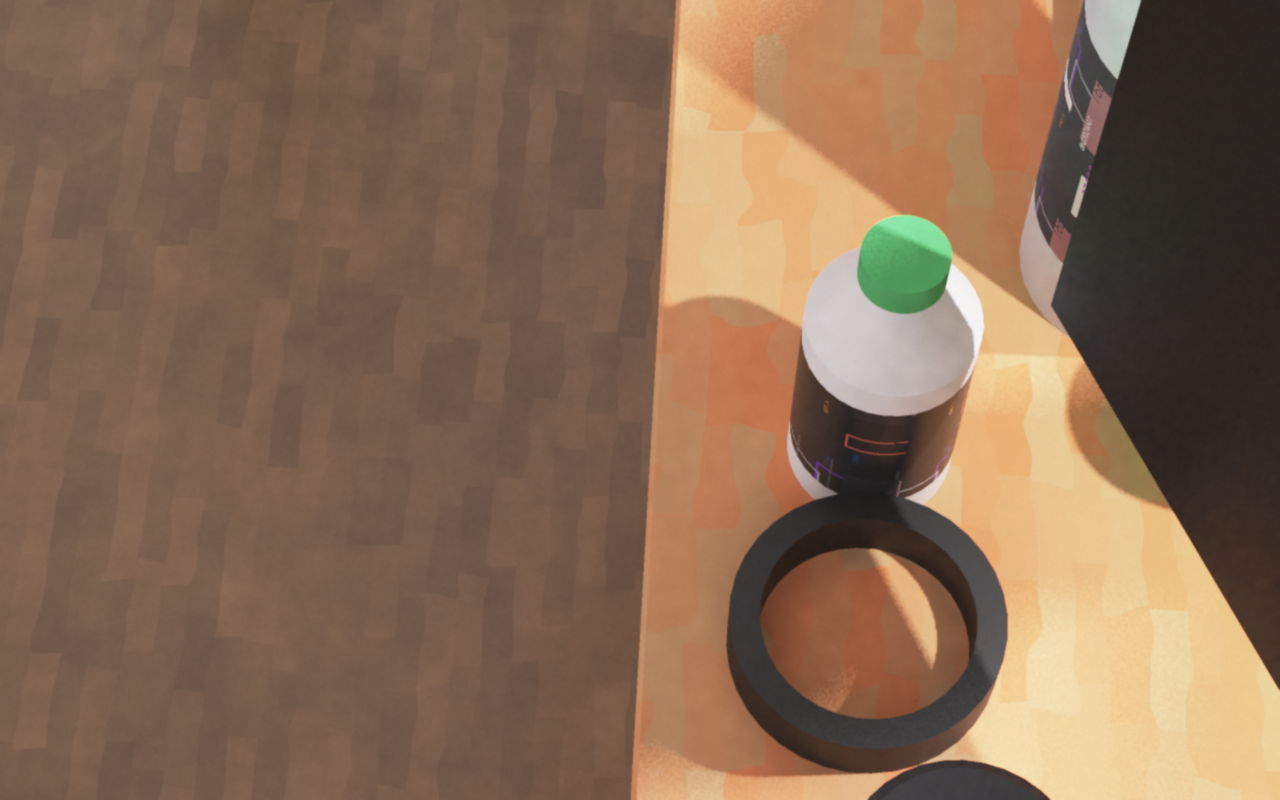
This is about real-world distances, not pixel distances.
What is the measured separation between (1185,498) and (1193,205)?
11.3 cm

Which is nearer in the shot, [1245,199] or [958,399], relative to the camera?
[1245,199]

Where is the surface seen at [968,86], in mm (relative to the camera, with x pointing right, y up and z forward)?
(132, 126, 1028)

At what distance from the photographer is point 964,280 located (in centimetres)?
86.7

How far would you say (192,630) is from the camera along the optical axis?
1932 millimetres

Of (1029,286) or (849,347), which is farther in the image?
(1029,286)

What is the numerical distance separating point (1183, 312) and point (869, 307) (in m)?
0.145

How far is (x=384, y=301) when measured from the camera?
207.4 cm

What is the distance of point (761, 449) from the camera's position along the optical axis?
37.29 inches

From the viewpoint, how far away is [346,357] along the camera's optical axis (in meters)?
2.048

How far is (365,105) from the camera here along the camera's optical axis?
2167 mm

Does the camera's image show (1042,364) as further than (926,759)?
Yes

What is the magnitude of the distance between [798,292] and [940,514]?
0.118m

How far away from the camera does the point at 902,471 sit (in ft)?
2.955

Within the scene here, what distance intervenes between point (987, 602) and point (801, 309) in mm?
148

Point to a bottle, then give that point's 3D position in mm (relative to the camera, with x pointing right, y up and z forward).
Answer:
(884, 365), at (81, 11, 846)

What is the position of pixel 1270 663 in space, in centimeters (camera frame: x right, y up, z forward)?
(18.5, -7.7, 74.6)

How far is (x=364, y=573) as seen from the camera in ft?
6.419
